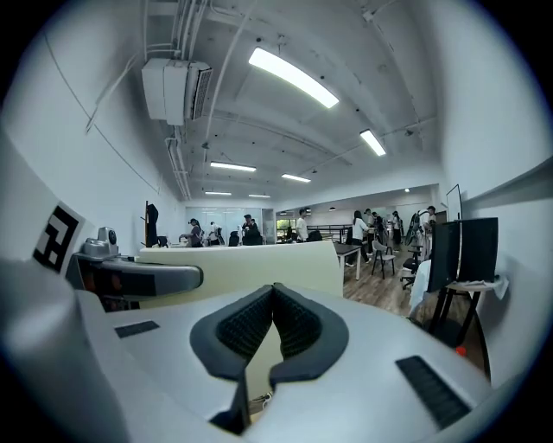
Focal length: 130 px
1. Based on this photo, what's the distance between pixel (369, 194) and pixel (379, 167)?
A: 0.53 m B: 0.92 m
B
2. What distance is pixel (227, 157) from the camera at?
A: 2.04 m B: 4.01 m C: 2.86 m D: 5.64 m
B
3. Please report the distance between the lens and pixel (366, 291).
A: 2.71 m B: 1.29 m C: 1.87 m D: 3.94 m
C
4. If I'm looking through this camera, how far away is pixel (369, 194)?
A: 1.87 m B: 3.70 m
B
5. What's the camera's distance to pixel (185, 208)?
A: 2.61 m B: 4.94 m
B
